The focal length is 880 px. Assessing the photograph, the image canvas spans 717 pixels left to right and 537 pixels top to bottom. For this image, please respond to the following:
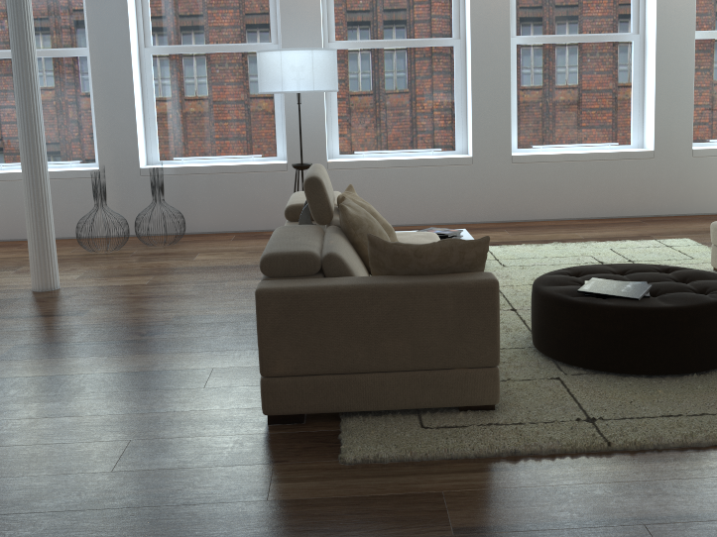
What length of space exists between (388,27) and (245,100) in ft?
5.33

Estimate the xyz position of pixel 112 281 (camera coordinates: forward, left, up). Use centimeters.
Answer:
(669, 184, -10)

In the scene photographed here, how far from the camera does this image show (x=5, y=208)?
872cm

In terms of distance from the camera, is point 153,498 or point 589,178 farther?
point 589,178

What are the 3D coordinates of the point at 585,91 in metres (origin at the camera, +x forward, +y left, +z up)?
(8.91, -2.34, 1.82)

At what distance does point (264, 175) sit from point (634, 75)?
3.92 metres

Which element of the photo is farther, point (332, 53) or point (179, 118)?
point (179, 118)

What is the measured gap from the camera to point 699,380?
3966 mm

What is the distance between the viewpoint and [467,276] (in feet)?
12.0

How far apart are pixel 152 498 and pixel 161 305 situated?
2.90 metres

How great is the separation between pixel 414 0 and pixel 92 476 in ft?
21.7

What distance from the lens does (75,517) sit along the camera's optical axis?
2.99 meters

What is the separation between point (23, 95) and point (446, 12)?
4369mm

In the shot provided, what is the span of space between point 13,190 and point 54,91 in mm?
1068

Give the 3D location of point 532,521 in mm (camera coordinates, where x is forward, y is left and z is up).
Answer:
(2815, -552, -804)

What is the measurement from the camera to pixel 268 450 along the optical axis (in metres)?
3.46

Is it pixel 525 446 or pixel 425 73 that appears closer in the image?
pixel 525 446

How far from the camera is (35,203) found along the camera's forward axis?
20.7ft

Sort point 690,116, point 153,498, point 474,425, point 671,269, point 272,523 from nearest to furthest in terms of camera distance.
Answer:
point 272,523
point 153,498
point 474,425
point 671,269
point 690,116

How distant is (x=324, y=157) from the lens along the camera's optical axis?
28.5 feet

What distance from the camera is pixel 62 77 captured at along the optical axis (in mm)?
8805

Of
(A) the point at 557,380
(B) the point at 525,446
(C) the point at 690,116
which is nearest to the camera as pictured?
(B) the point at 525,446

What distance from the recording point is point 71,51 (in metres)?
8.75
